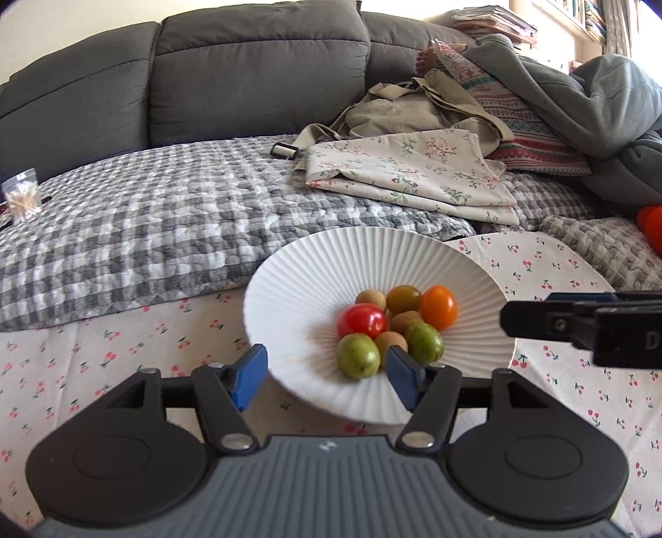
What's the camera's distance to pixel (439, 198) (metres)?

0.377m

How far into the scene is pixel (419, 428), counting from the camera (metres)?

0.064m

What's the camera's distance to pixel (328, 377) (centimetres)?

19.5cm

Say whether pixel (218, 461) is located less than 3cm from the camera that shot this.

No

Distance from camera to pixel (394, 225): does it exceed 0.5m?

No

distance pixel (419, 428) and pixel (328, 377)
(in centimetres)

13.6cm

